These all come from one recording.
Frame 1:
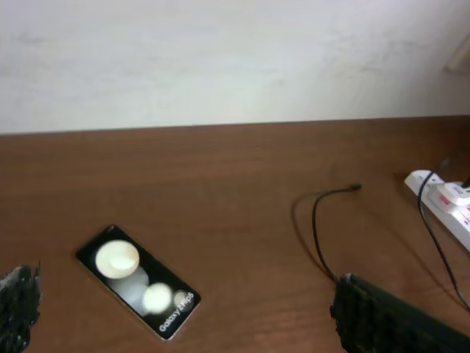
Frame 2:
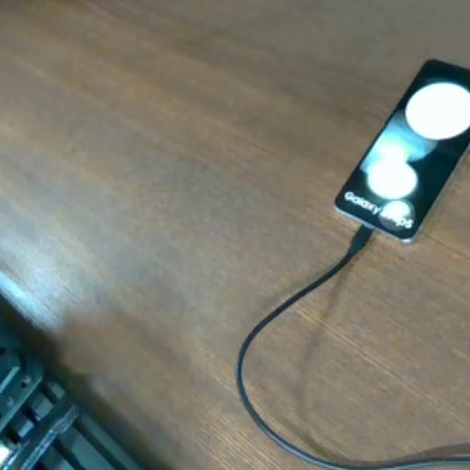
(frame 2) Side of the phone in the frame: right.
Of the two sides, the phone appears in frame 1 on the left.
